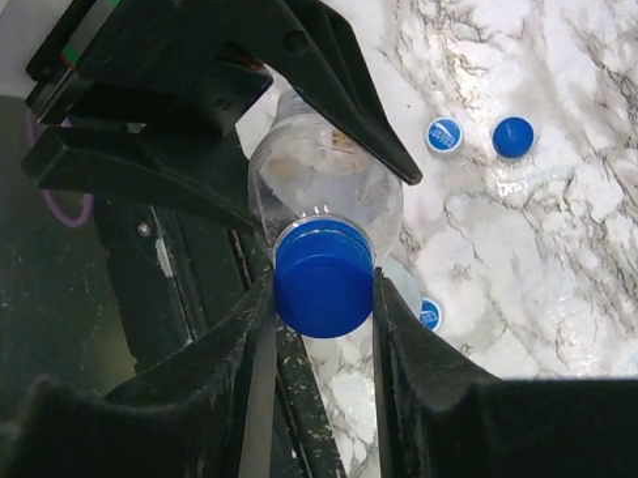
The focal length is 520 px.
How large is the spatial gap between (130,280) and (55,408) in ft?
1.54

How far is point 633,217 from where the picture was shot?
0.36 meters

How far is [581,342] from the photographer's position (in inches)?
14.67

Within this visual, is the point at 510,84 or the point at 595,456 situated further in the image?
the point at 510,84

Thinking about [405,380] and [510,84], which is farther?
[510,84]

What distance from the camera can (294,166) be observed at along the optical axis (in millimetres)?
187

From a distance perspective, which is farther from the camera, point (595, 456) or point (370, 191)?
point (370, 191)

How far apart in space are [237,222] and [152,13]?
8.6 cm

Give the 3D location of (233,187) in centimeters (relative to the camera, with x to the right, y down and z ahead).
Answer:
(-3.6, -2.2, 21.7)

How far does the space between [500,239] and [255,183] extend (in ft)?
0.84

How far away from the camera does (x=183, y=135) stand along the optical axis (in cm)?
21.9

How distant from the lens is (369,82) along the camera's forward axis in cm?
21.3

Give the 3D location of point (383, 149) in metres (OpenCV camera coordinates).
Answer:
(0.025, -0.035, 0.197)

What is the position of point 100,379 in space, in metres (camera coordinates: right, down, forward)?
(-0.200, 0.128, 0.485)

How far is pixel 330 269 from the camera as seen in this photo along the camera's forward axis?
14.1 centimetres

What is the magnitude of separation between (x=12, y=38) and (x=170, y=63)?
4.6 centimetres

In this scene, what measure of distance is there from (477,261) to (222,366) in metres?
0.34

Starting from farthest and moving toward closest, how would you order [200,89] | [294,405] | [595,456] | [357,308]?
[294,405], [200,89], [357,308], [595,456]

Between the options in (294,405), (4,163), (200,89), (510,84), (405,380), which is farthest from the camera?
(4,163)

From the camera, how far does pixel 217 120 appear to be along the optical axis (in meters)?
0.23

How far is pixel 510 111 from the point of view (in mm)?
393

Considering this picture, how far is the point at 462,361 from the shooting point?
0.278 ft

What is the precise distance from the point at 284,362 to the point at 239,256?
0.10m
